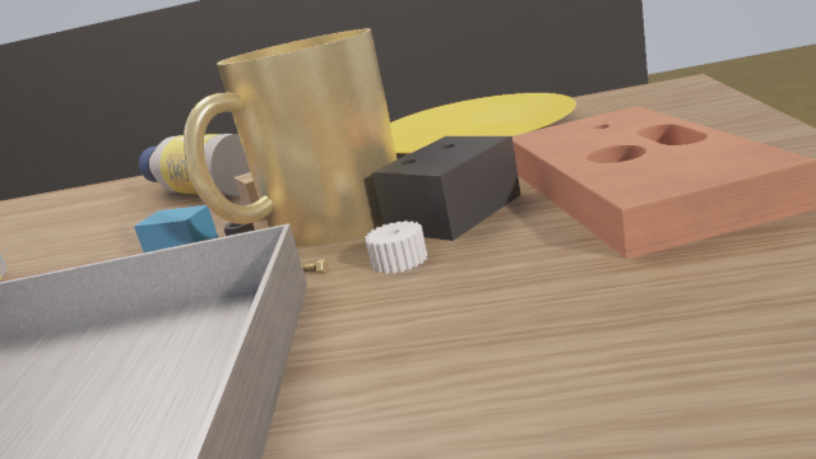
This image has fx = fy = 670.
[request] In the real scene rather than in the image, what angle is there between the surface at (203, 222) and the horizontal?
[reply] Approx. 90°
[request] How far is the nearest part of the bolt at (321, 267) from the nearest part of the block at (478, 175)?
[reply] Approx. 46 millimetres
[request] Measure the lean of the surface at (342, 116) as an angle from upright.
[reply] Approx. 1°
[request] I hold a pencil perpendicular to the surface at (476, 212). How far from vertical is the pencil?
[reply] Approx. 90°
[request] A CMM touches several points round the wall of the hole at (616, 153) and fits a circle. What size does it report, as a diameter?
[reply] Approx. 29 millimetres
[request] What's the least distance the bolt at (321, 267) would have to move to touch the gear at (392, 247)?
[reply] Approx. 22 millimetres
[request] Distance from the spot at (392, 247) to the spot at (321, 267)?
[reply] Approx. 40 millimetres
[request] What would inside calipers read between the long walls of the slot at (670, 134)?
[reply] Approx. 24 millimetres
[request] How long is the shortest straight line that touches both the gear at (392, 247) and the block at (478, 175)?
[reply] Approx. 13 millimetres
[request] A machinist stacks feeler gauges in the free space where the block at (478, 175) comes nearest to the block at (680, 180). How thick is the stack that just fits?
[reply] Approx. 10 millimetres
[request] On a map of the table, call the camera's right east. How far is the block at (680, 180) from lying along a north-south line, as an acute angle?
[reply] Approx. 5°
